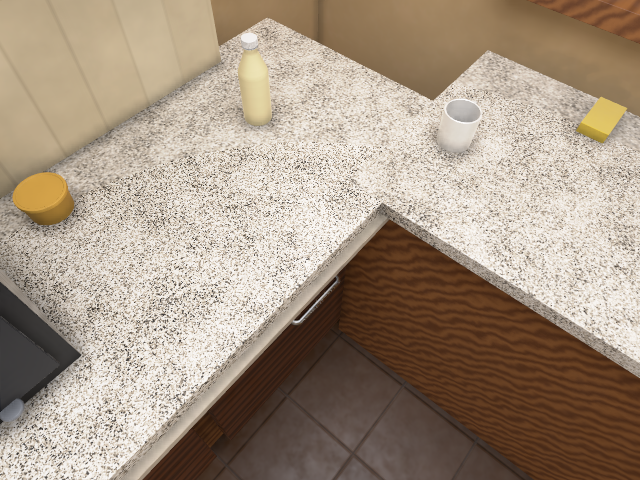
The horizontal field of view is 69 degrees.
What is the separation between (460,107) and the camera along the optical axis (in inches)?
43.61

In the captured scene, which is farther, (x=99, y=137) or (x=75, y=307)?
(x=99, y=137)

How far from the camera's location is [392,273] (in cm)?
128.3

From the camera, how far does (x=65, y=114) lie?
40.62 inches

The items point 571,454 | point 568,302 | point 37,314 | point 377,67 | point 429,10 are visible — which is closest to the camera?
point 37,314

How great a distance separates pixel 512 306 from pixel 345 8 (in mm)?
1272

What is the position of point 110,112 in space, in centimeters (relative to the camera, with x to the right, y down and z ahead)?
(-50.2, -30.6, 111.9)

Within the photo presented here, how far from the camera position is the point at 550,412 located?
1208 mm

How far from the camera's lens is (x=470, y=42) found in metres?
1.50

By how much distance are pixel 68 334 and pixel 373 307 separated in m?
0.91

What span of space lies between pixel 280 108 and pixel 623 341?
0.91 m

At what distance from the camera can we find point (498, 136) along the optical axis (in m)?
1.16

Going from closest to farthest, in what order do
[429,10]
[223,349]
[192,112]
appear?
[223,349]
[192,112]
[429,10]

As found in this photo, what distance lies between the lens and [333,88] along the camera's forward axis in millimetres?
1254

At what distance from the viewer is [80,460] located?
730mm

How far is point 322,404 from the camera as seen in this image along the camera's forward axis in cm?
166.4

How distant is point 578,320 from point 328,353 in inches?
40.89

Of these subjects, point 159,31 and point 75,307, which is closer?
point 75,307

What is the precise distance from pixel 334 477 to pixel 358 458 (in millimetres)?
100

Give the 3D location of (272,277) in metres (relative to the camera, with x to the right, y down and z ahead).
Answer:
(-0.094, 0.074, 0.921)

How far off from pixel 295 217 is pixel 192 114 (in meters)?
0.42

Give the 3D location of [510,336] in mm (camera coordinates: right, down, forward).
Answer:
(453, 229, 1110)

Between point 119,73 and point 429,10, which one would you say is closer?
point 119,73
